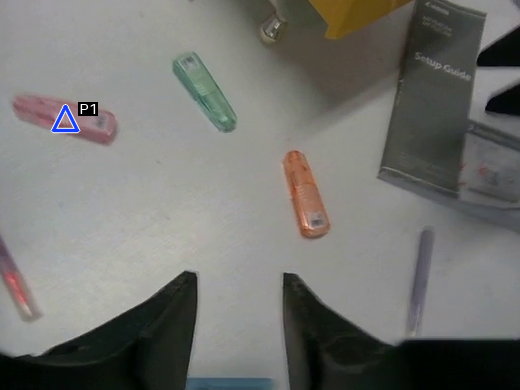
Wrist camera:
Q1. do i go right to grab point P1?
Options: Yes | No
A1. No

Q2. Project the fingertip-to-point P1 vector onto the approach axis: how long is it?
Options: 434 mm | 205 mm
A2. 205 mm

